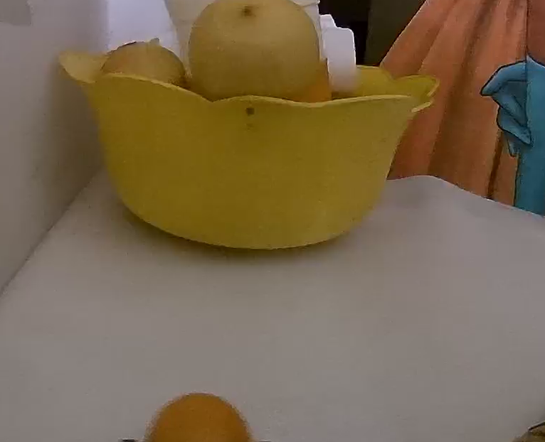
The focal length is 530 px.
[INFO] point (x=136, y=96) z distance from camera: 9.1 inches.
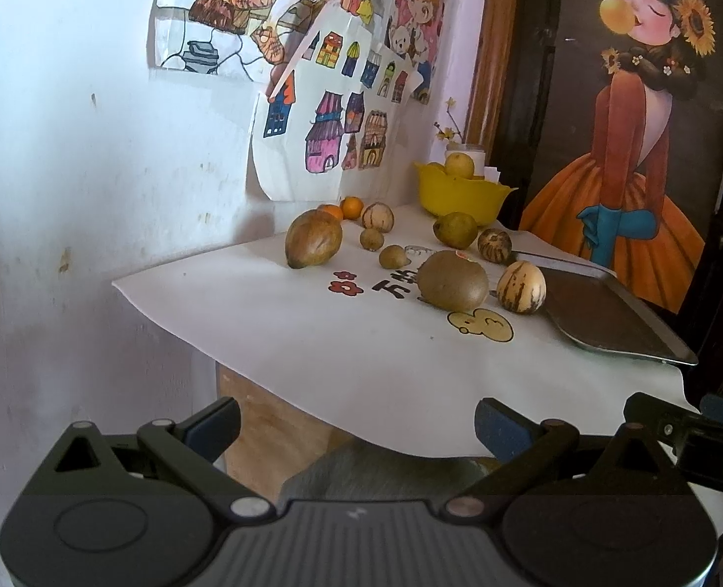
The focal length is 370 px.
[INFO] point (x=615, y=329) z distance from camera: 14.2 inches.
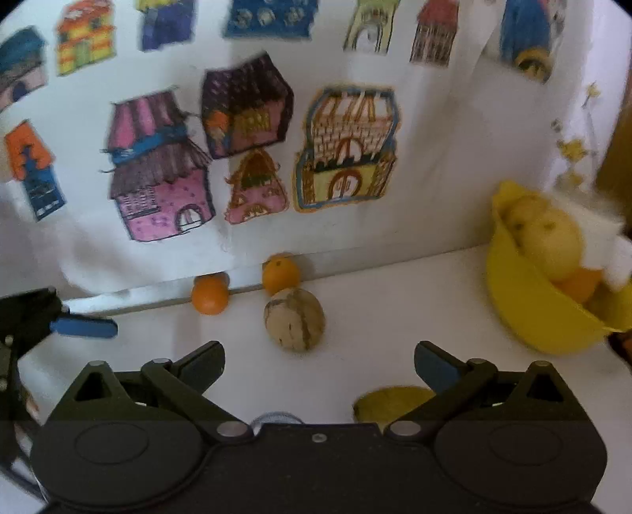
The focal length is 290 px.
[INFO] point (x=147, y=168) z distance from camera: 6.6 inches.
